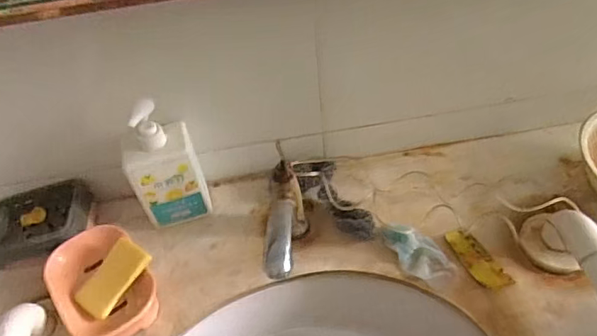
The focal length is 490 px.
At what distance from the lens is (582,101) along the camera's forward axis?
105.5cm

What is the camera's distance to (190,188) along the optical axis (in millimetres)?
604

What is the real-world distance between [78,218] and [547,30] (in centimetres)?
101.1

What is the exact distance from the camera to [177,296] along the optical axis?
1.903 ft

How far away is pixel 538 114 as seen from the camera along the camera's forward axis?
1135 millimetres

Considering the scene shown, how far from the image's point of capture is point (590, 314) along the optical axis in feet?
1.736

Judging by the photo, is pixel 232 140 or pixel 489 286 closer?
pixel 489 286

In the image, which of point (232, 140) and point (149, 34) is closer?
point (149, 34)

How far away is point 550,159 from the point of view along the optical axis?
0.660m

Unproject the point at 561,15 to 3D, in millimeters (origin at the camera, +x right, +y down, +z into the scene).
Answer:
(559, -325, 1051)

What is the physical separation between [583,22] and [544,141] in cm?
49.6

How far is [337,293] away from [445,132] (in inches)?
28.85

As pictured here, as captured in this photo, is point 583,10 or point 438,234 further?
point 583,10

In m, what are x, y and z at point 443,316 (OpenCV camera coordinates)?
(0.173, 0.177, 0.589)

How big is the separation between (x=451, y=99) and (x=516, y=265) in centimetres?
75.6

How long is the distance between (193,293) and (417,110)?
0.883m

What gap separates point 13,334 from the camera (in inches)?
19.35

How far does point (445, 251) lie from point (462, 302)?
2.56 inches

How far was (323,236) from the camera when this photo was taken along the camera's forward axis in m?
0.623

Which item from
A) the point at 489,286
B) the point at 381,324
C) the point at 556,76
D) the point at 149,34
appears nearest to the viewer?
the point at 489,286

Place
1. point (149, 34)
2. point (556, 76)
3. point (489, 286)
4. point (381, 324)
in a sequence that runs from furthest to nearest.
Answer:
point (556, 76)
point (149, 34)
point (381, 324)
point (489, 286)

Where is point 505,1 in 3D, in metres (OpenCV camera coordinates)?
(0.469, -0.378, 1.122)

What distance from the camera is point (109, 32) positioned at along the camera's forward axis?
2.939 feet
